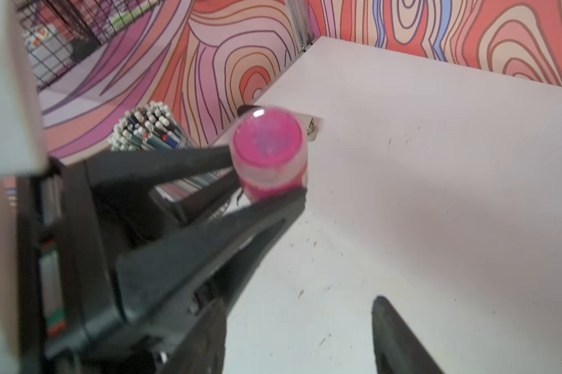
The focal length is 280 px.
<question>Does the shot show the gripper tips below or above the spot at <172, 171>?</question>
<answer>below</answer>
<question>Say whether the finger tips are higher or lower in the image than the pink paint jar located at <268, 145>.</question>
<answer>lower</answer>
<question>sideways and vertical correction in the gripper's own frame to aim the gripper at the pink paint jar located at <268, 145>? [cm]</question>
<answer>left: 1.4cm and up: 3.9cm</answer>
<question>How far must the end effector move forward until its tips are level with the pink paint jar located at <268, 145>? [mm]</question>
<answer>42mm</answer>
